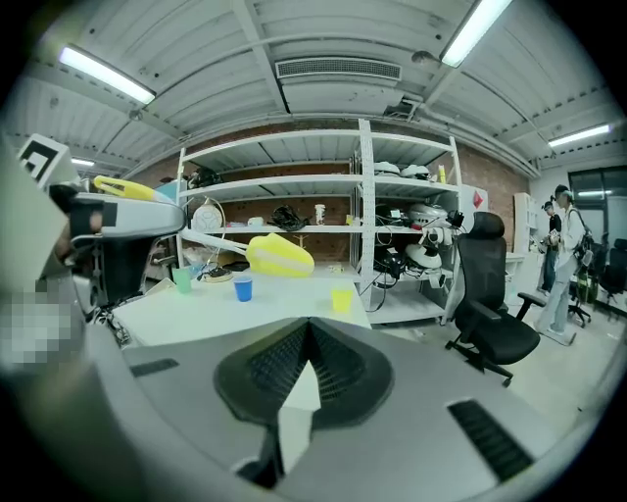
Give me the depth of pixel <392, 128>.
~62.8 in
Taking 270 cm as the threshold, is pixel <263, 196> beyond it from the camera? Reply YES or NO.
NO
